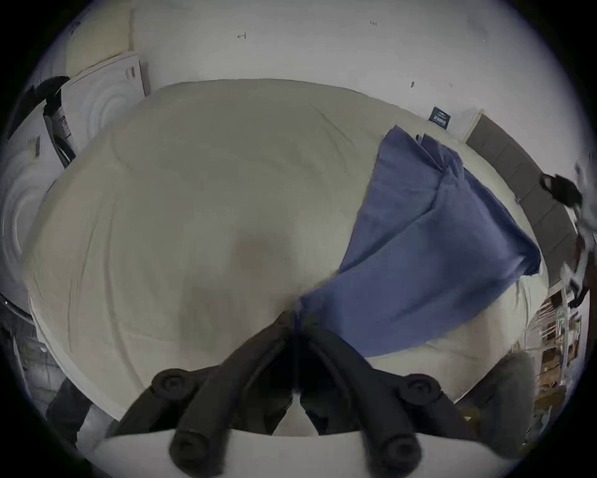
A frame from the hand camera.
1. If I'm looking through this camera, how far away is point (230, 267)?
Roughly 0.131 metres.
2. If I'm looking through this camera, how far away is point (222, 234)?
Roughly 0.144 metres.
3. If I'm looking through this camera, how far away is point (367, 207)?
Roughly 0.187 metres.
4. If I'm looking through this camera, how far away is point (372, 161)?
Roughly 0.243 metres.
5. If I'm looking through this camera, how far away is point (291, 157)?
Roughly 0.213 metres.
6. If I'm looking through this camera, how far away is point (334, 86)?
Roughly 0.688 metres.
